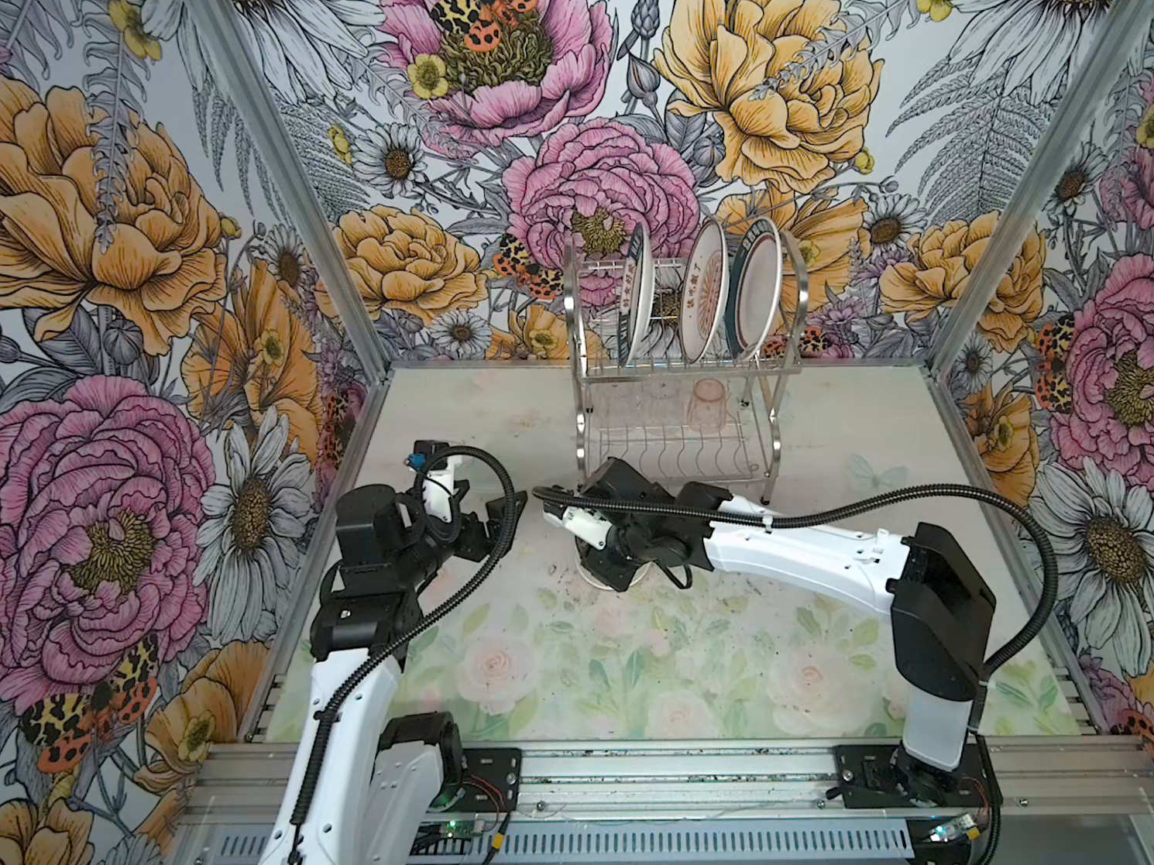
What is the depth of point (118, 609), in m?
0.64
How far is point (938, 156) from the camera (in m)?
0.96
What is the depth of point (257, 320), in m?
0.89
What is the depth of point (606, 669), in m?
0.84
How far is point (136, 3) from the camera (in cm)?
67.7
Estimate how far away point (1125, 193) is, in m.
0.82
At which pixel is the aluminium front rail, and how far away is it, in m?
(1104, 774), 0.768 m
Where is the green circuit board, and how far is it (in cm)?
(455, 828), 71.5 cm
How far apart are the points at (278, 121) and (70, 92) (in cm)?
32.5
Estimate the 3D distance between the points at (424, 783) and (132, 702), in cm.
35.3
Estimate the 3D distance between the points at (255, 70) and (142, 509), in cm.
62.3
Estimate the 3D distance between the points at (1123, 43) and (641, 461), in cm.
90.6
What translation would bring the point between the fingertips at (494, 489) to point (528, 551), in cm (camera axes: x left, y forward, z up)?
-0.9, 19.3, -12.7
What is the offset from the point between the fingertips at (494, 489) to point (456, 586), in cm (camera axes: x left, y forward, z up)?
9.5, 14.7, -17.1
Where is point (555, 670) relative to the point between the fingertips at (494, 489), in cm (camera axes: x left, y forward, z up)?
-7.1, 6.8, -26.8
